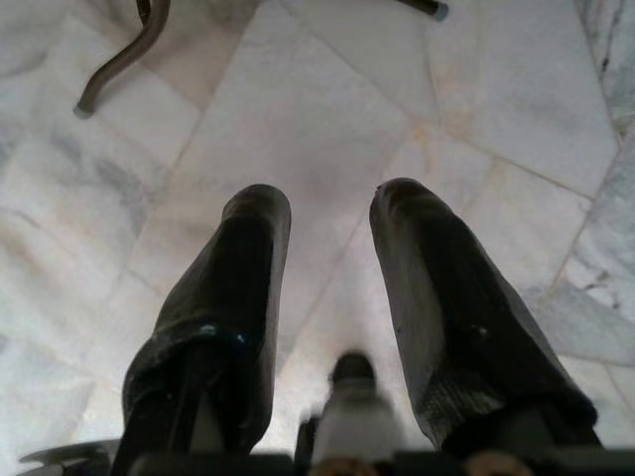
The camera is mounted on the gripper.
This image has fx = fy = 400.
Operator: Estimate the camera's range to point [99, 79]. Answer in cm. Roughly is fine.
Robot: Maybe 61cm.
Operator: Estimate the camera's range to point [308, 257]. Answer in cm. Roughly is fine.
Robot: Maybe 66cm.
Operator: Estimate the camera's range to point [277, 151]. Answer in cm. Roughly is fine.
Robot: Maybe 68cm.
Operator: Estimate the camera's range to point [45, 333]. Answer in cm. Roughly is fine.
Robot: Maybe 71cm.
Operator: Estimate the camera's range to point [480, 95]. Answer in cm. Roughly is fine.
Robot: Maybe 66cm.
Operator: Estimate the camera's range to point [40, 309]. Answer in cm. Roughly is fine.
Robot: Maybe 71cm.
